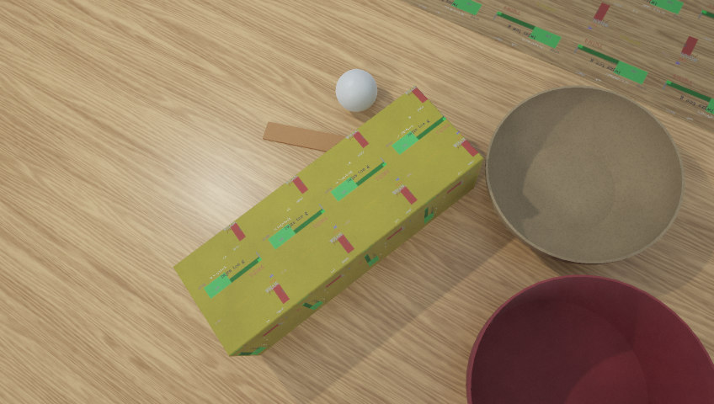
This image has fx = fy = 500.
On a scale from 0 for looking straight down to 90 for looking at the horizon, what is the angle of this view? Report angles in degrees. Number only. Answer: 18
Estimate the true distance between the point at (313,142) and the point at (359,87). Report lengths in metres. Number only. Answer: 0.075
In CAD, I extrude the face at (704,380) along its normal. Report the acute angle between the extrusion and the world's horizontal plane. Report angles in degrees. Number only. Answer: 2
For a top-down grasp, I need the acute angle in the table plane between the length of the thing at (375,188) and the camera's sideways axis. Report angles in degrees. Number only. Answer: 37
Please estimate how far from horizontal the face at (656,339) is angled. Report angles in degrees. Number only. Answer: 85
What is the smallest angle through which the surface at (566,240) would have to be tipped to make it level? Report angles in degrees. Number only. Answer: 33
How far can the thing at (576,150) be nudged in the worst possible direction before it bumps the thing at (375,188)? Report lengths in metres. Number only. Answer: 0.005
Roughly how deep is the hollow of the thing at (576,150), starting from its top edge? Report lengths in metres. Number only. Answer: 0.048
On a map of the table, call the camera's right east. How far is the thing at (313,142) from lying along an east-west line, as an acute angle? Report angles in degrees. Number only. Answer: 15
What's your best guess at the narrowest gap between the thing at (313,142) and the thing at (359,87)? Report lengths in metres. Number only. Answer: 0.026
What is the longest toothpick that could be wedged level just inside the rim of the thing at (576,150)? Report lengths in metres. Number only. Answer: 0.158
